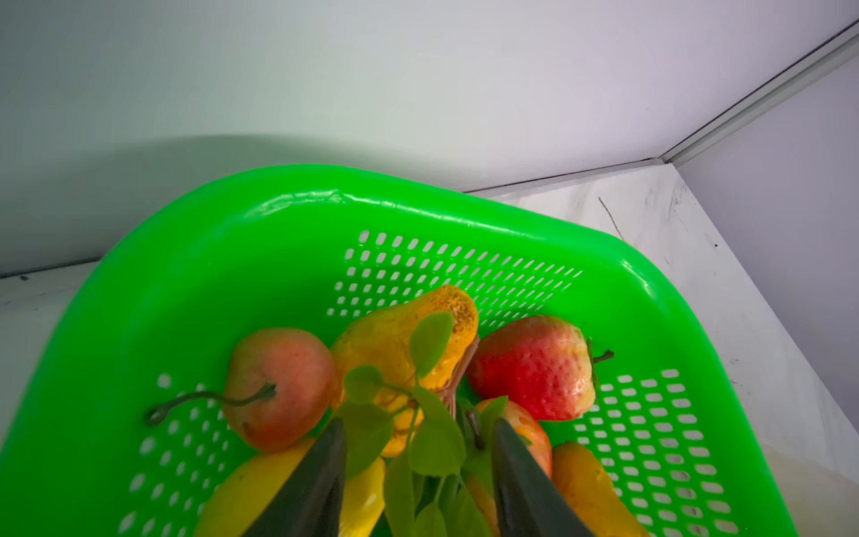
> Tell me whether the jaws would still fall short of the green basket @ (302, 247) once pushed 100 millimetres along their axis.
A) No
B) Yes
A
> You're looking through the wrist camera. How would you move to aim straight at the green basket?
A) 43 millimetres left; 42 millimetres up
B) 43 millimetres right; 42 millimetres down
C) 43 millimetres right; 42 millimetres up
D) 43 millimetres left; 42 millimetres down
A
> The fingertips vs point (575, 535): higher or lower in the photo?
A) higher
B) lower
A
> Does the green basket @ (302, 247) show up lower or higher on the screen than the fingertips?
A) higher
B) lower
A
